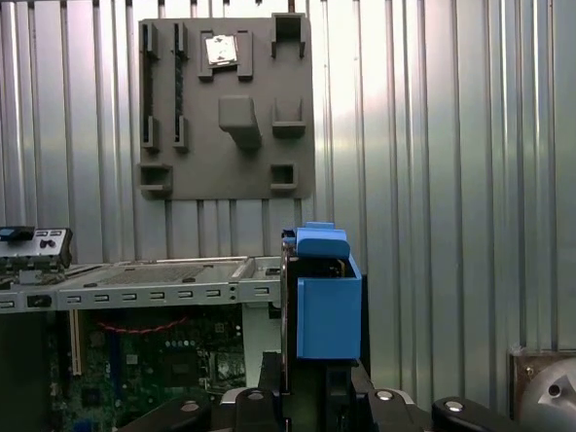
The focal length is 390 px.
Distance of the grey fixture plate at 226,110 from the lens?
0.327 metres
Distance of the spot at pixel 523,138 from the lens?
0.477 metres
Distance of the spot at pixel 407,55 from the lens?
0.475 metres
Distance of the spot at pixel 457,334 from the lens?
0.476 metres
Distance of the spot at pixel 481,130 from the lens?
0.476 metres
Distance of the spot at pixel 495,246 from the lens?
0.476 metres
